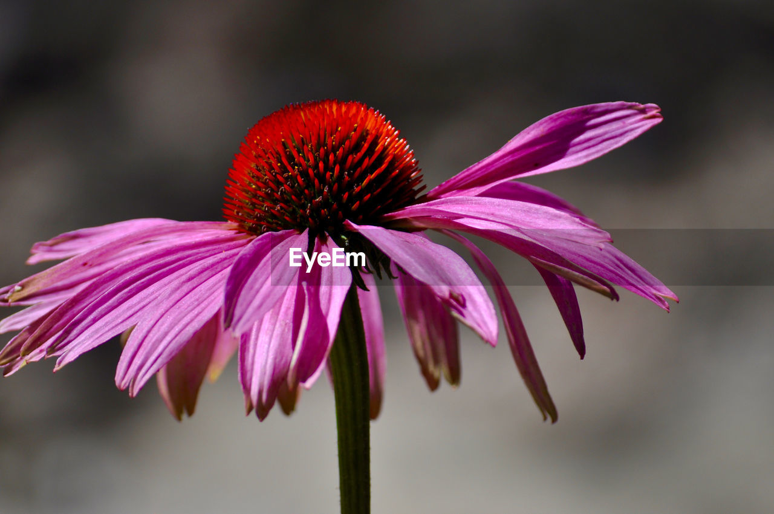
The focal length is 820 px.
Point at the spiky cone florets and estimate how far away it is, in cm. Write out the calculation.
Location: (320, 169)
Edge pixels: (227, 185), (412, 154)
Size in pixels = sqrt((412 - 227)**2 + (185 - 154)**2) = 188 px
Real size ~ 3.0 cm
Depth = focal length * real size / size in pixels = 820 * 3.0 / 188 = 13.1 cm
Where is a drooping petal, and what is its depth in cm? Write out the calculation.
Location: (112, 259)
Edge pixels: (5, 296), (231, 224)
Size in pixels = sqrt((231 - 5)**2 + (296 - 224)**2) = 237 px
Real size ~ 3.8 cm
Depth = focal length * real size / size in pixels = 820 * 3.8 / 237 = 13.1 cm
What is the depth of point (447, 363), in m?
0.149
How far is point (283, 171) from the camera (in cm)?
13.0
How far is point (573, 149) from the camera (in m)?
0.122
